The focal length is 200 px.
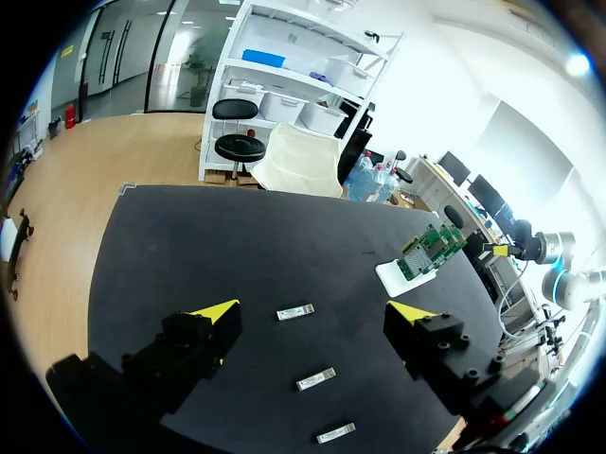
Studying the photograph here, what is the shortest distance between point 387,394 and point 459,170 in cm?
351.4

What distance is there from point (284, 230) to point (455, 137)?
143.40 inches

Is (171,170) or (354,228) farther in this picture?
(171,170)

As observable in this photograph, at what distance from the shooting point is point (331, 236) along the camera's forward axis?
0.43 metres

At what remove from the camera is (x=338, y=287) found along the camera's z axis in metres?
0.35

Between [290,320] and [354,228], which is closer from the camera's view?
[290,320]

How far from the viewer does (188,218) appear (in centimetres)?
30.1

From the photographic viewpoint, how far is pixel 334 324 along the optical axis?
28.9cm

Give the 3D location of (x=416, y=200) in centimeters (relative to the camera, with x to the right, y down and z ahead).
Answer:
(184.2, -55.5, 316.6)

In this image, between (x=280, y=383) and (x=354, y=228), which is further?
(x=354, y=228)

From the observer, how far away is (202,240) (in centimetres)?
28.9

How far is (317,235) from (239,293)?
0.679 feet

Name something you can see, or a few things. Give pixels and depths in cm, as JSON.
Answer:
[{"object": "cards", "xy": [430, 252], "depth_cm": 33.6}]

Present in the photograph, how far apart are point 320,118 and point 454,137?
8.899ft

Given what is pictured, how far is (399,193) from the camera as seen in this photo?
2.99m

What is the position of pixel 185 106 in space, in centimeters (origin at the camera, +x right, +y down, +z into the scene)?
(-189.5, -186.6, 208.1)

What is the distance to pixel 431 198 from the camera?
3114 millimetres

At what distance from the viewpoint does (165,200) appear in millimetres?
299
